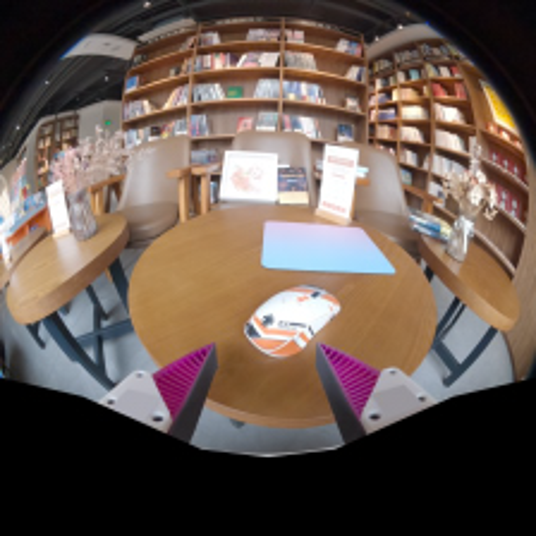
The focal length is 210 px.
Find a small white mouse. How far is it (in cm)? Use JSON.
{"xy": [285, 321], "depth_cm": 22.6}
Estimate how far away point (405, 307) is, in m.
0.274
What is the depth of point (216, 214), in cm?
56.1
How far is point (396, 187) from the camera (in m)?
1.078
